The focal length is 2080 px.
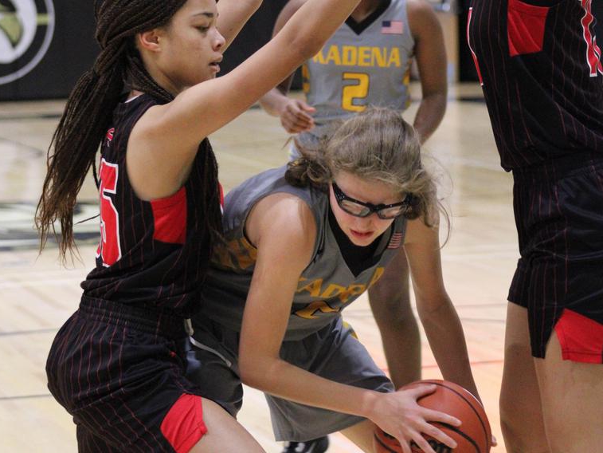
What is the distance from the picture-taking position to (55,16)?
2985 cm

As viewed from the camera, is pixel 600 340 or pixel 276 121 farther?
pixel 276 121

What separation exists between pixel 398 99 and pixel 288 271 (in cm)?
348

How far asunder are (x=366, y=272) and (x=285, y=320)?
498 mm

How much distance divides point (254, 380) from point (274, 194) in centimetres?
53

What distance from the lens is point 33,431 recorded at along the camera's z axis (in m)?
7.79

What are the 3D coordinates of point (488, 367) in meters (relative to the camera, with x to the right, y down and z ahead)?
(0.81, 0.61, 9.01)

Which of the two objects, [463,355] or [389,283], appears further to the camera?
[389,283]

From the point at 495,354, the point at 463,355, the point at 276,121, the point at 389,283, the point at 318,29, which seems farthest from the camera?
the point at 276,121

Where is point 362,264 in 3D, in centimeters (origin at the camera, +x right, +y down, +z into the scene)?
(16, 10, 556)

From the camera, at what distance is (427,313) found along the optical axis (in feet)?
19.5

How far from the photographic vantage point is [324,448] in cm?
703

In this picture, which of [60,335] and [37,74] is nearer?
[60,335]

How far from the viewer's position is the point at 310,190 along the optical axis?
546cm

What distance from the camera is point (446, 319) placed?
590 cm

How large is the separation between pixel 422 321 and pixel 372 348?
11.9 feet

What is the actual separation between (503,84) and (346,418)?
4.65ft

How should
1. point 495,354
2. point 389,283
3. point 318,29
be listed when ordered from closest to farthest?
point 318,29, point 389,283, point 495,354

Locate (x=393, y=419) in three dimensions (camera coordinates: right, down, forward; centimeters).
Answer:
(22, 47, 511)

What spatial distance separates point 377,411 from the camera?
515cm

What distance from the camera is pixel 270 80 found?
15.5ft

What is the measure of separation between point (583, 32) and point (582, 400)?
872 mm

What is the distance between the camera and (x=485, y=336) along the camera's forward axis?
989 cm
